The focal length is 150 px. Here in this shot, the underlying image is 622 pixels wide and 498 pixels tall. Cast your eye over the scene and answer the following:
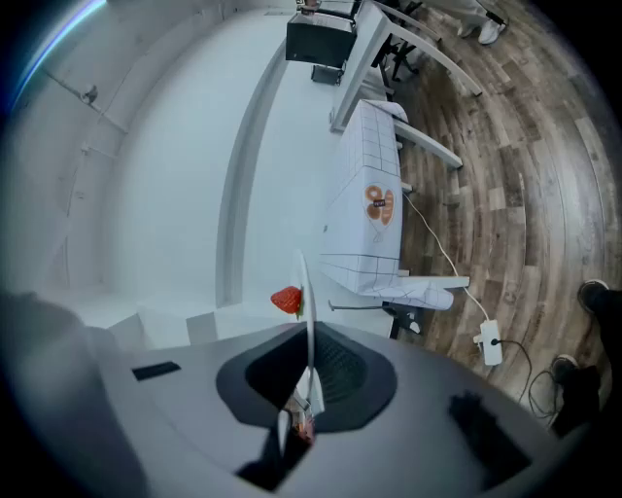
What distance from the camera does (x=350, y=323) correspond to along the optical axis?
108.2cm

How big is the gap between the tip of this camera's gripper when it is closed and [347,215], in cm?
51.8

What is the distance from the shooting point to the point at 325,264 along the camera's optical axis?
85.6 centimetres

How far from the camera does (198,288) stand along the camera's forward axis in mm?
890

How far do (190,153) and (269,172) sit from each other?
2.179 feet

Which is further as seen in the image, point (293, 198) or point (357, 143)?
point (293, 198)

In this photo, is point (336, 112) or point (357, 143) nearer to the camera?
point (357, 143)

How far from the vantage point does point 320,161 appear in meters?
1.10

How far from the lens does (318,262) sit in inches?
45.05

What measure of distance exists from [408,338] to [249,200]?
1662 mm

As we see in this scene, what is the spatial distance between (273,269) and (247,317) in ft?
1.30

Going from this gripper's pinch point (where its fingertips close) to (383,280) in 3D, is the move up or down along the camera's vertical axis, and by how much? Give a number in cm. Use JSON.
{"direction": "down", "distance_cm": 5.4}

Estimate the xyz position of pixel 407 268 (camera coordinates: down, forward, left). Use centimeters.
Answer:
(17.7, 108.2, -78.5)

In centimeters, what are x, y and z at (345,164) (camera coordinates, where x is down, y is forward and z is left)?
(-39.2, 63.6, -15.7)

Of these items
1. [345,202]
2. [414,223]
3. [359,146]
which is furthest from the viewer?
[414,223]

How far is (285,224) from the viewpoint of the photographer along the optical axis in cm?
109.4

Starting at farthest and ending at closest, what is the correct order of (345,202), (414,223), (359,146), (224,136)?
(414,223) > (224,136) > (345,202) > (359,146)

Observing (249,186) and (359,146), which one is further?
(249,186)

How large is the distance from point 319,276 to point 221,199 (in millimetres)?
916

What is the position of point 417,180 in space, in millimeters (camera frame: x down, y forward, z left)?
(-563, 1019, -882)

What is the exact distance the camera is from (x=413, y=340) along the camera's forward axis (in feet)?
2.91

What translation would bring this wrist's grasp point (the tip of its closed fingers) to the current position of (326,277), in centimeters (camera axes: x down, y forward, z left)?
(19.0, 105.3, -11.7)

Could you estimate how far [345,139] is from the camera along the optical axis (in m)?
0.66

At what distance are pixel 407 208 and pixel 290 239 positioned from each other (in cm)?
103.9

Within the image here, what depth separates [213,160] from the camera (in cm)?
85.7

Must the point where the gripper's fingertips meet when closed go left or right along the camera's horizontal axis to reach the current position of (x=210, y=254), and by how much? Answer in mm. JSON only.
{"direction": "left", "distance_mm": 693}

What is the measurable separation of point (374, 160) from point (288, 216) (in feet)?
2.50
